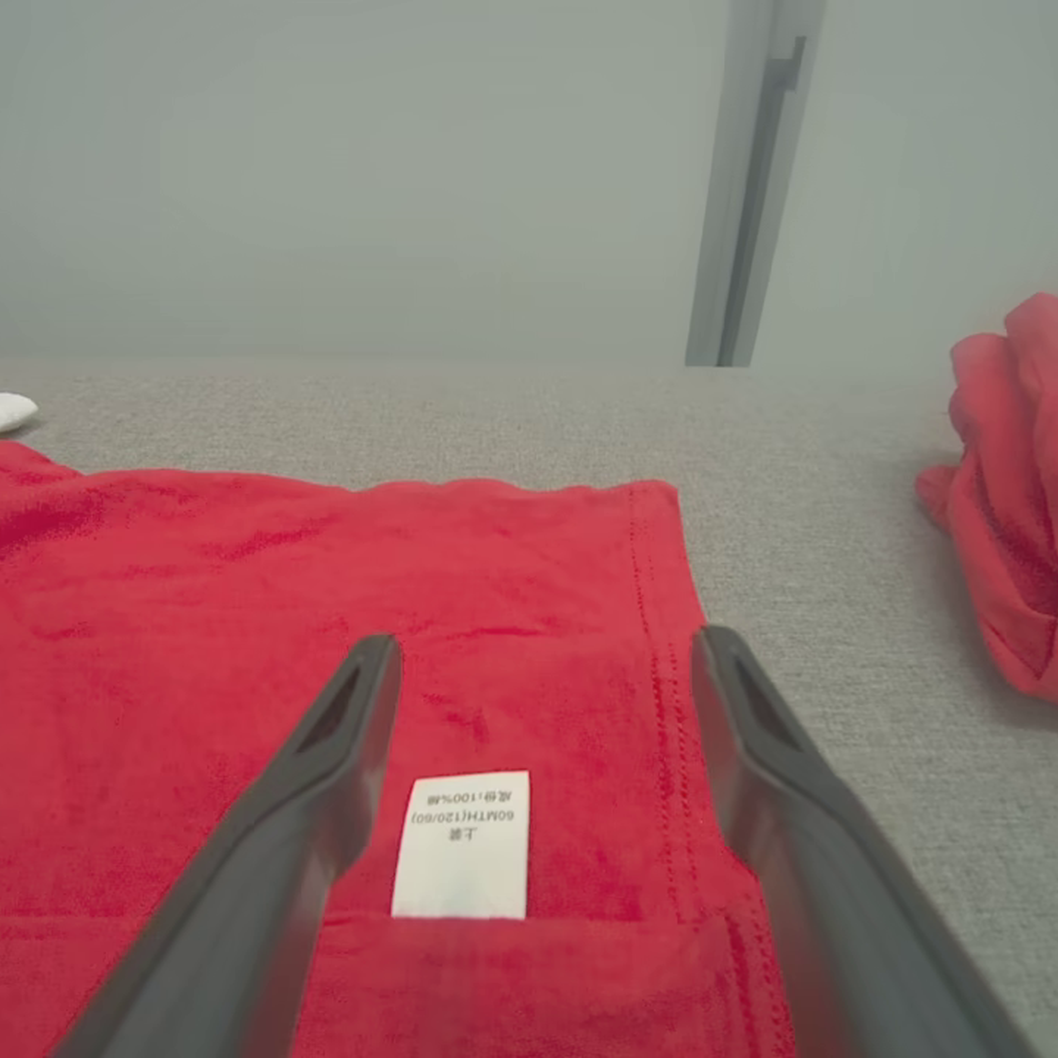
Is it untrue that the hem located at (659,559) is not left of the white label located at (465,844)?
A. yes B. no
Answer:
B
Wedging a spacer between the white label located at (465,844) and the hem located at (659,559), should it be placed just left or right of the hem located at (659,559) in the image?
A. left B. right
Answer:
A
